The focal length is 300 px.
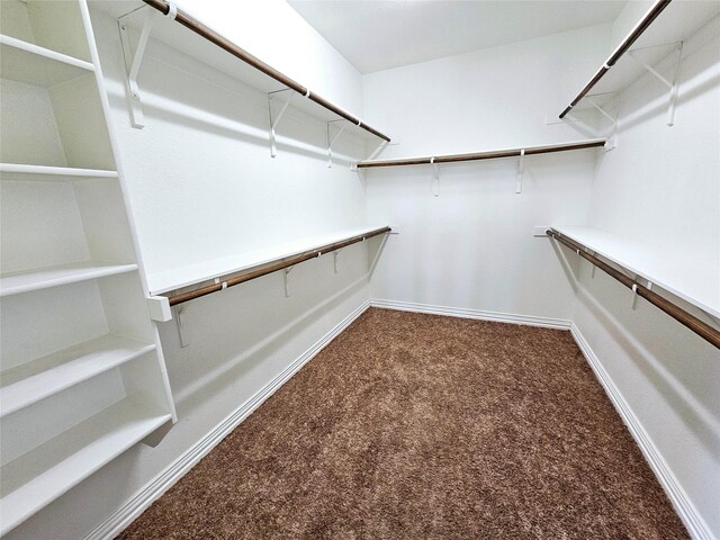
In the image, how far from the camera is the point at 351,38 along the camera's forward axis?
94.0 inches

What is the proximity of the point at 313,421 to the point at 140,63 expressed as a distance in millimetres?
1842

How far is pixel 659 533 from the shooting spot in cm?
113

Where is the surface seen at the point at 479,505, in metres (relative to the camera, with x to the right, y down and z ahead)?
(0.50, 0.98, 1.25)

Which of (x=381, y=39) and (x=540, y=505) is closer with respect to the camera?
(x=540, y=505)

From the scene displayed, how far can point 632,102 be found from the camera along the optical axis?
1.90 m

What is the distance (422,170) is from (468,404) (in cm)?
217

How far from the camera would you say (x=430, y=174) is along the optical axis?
301 cm

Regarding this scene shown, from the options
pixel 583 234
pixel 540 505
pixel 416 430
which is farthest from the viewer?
pixel 583 234

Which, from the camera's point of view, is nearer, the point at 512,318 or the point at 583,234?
the point at 583,234

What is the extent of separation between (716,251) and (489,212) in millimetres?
1775

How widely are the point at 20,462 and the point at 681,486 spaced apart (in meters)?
2.35

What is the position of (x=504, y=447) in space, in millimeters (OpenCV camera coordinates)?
(738, 905, 1537)

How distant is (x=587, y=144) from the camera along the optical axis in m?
2.23

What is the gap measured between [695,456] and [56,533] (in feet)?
7.56

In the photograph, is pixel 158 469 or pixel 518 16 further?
pixel 518 16

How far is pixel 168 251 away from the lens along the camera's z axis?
4.26ft

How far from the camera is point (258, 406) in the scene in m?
1.88

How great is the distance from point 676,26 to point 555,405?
1.94m

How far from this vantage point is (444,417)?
5.77 feet

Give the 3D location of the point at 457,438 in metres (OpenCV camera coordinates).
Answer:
(0.52, 0.90, 1.61)

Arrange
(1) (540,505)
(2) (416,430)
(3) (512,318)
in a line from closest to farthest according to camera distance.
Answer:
(1) (540,505), (2) (416,430), (3) (512,318)

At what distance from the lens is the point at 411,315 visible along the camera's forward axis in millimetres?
3270
